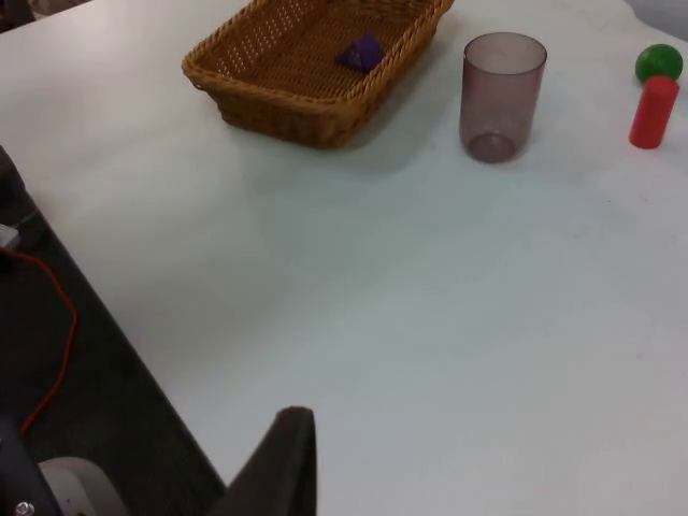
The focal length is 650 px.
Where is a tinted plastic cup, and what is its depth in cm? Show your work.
Location: (502, 61)
Edge pixels: (490, 161), (508, 32)
Size in pixels = √((508 − 490)² + (161 − 32)²) = 130 px
Actual size ≈ 11.2 cm
Distance from the camera = focal length × actual size / size in pixels = 650 × 11.2 / 130 = 56.0 cm
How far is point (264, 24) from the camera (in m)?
0.739
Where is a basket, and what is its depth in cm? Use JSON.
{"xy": [271, 74], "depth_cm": 74.0}
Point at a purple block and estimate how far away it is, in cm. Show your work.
Location: (363, 54)
Edge pixels: (349, 67), (378, 43)
Size in pixels = √((378 − 349)² + (67 − 43)²) = 38 px
Actual size ≈ 4.2 cm
Distance from the camera = focal length × actual size / size in pixels = 650 × 4.2 / 38 = 71.8 cm
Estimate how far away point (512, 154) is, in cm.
61.4
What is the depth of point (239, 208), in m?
0.596
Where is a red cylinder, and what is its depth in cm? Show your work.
Location: (660, 91)
Edge pixels: (641, 148), (665, 76)
Size in pixels = √((665 − 641)² + (148 − 76)²) = 76 px
Actual size ≈ 6.6 cm
Distance from the camera = focal length × actual size / size in pixels = 650 × 6.6 / 76 = 56.4 cm
